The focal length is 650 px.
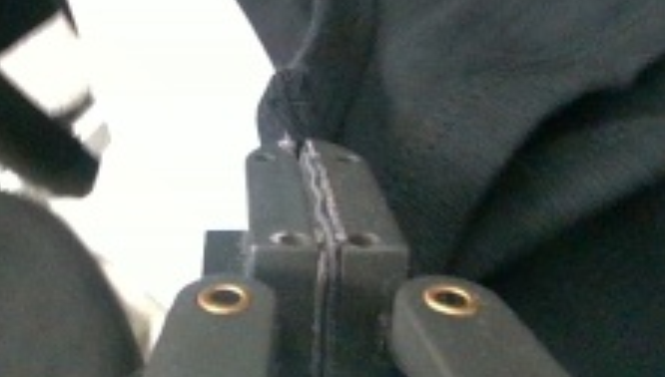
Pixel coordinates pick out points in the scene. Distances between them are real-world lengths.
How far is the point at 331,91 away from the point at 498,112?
4.8 centimetres

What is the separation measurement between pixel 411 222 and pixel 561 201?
2.9 centimetres

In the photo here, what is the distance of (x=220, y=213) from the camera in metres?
0.190

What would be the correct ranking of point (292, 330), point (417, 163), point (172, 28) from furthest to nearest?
point (172, 28), point (417, 163), point (292, 330)

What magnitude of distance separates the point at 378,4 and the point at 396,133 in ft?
0.142

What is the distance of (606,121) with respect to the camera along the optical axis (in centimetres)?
12.5

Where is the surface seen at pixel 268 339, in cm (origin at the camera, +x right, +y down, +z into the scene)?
(-0.6, 1.5, 6.4)

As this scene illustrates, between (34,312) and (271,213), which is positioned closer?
(271,213)

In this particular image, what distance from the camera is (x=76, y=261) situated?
0.844 ft

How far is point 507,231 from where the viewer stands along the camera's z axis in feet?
0.406

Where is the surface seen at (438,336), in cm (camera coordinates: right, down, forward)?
(1.0, 1.4, 6.7)

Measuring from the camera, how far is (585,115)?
0.128m

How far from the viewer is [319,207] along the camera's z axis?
90 mm

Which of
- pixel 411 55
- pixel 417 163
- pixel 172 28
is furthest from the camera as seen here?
pixel 172 28

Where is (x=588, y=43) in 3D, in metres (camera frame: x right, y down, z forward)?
(0.050, -0.029, 0.135)

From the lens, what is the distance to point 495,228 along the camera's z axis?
0.412 feet

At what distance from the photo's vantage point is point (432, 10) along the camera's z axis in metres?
0.168

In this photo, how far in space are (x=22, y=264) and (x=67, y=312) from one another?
0.033m

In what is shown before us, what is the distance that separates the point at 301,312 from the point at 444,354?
0.022 meters

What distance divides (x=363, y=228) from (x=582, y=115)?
65 mm

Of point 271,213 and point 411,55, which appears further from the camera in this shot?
point 411,55

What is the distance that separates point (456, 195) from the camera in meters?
0.126

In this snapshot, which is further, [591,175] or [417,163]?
[417,163]
